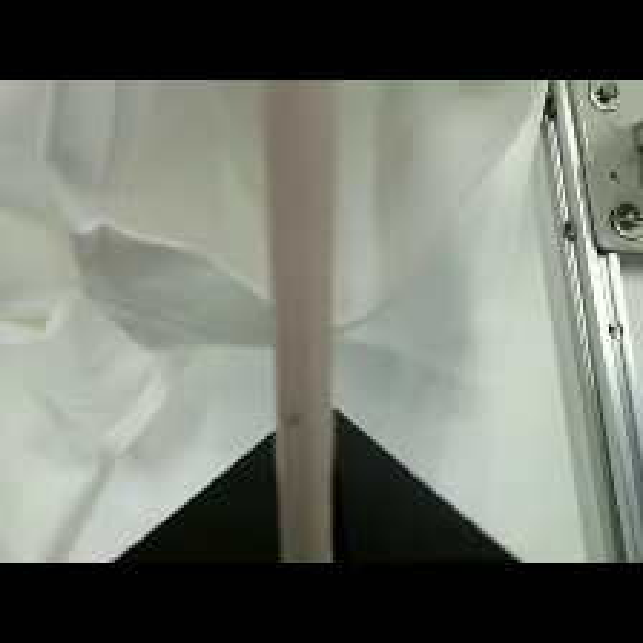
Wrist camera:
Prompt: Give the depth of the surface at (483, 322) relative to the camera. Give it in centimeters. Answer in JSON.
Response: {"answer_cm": 31.8}

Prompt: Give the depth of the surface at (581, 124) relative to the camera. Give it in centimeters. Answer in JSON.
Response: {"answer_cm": 34.3}

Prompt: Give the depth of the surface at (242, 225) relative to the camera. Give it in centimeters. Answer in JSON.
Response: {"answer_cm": 28.0}

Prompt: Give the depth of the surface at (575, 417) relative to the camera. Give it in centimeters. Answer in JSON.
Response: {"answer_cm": 32.6}

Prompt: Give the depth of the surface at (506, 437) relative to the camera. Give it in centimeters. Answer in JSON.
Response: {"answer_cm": 31.1}

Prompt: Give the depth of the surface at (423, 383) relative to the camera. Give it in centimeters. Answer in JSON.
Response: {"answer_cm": 30.2}

